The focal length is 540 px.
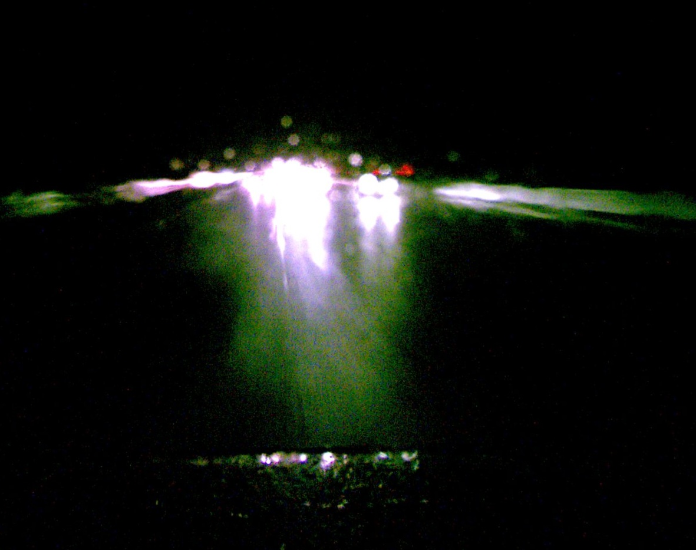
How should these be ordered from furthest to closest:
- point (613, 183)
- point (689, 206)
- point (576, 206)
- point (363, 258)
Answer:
point (576, 206), point (613, 183), point (689, 206), point (363, 258)

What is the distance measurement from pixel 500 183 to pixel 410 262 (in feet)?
49.5

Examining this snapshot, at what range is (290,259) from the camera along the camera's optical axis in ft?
33.3

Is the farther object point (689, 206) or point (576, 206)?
point (576, 206)

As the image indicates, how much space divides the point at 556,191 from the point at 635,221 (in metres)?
4.28

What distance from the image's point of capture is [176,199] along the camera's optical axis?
101ft

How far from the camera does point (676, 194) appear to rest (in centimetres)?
1396

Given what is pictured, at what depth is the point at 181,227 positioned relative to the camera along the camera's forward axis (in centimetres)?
1589

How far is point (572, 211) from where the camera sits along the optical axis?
700 inches

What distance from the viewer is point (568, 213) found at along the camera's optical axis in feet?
58.2

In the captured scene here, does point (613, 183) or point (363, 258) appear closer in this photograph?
point (363, 258)

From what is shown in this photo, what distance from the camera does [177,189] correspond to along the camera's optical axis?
3600 centimetres

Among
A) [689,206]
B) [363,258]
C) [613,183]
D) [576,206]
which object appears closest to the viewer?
[363,258]

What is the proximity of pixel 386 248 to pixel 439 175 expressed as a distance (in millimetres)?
21573

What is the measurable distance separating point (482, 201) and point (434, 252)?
1431cm

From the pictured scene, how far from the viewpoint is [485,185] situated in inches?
963

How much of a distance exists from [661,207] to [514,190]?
26.4ft

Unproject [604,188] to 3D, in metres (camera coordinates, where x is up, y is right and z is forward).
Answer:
(2.52, 7.26, 16.51)

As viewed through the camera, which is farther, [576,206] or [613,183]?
[576,206]

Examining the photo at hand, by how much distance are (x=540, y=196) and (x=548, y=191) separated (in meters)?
0.53

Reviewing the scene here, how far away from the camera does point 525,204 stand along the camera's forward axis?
67.2 ft

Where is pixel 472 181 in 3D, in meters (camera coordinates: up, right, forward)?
(4.50, 5.93, 26.66)

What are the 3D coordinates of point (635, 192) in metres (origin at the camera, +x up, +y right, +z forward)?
(2.24, 7.52, 15.43)
